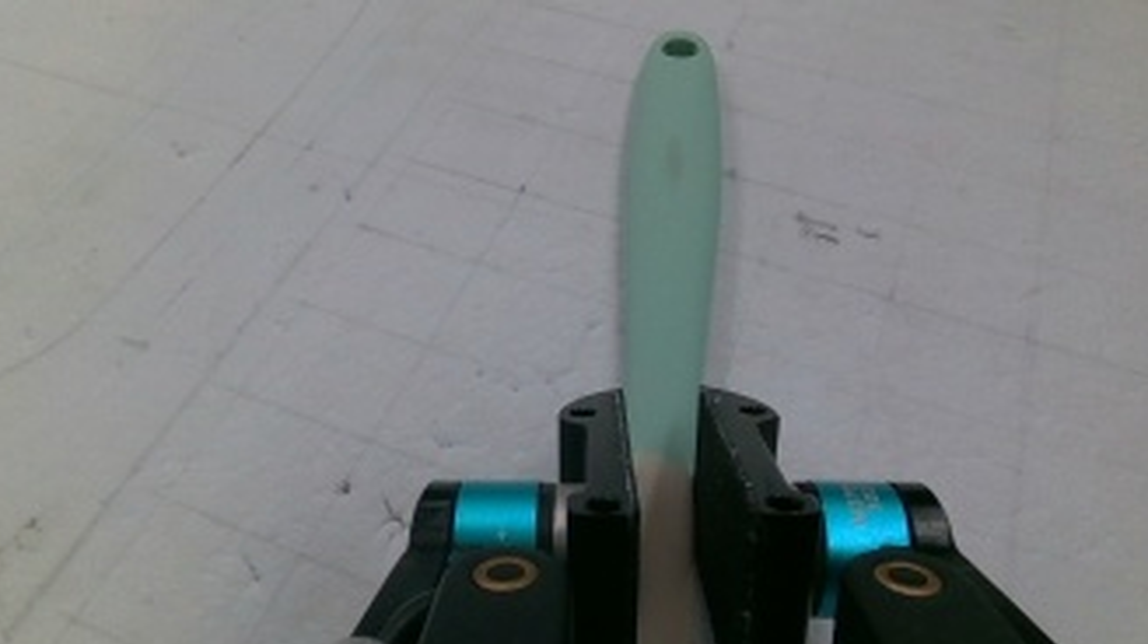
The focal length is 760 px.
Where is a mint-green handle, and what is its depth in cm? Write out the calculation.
Location: (673, 148)
Edge pixels: (621, 248), (715, 253)
Apparent size = sqrt((715 - 621)**2 + (253 - 248)**2) = 94 px
Physical size ~ 1.7 cm
Depth = focal length * physical size / apparent size = 760 * 1.7 / 94 = 13.7 cm
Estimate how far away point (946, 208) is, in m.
0.146
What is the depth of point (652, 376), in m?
0.113
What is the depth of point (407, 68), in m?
0.164
